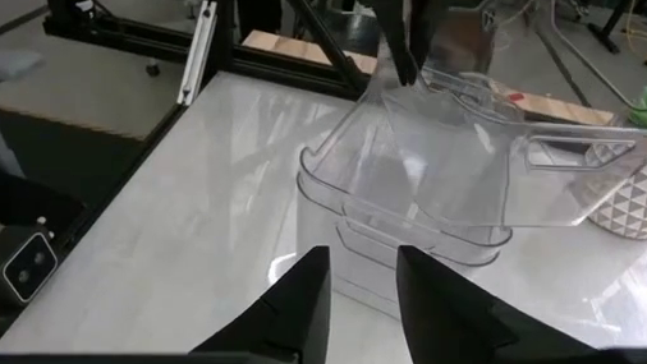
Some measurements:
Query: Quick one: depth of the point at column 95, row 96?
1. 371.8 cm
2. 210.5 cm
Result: 2
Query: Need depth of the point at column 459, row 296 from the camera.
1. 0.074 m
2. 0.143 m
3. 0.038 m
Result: 1
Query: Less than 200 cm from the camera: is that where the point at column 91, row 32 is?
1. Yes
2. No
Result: 1
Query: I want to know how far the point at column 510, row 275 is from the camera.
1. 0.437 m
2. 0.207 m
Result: 1
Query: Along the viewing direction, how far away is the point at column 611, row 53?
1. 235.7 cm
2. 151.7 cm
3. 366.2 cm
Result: 3
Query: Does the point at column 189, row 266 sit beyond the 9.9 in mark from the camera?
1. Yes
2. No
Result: 1
